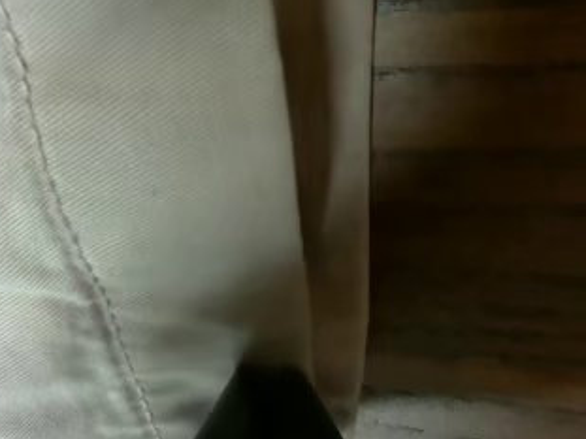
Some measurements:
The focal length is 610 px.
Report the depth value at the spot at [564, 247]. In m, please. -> 0.080
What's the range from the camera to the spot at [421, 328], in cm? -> 9.0
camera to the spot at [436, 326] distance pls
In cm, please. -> 8.9
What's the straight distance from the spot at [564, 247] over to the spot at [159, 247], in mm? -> 56
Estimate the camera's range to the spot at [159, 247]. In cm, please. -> 9.2
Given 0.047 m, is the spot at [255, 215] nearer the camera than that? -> Nope.
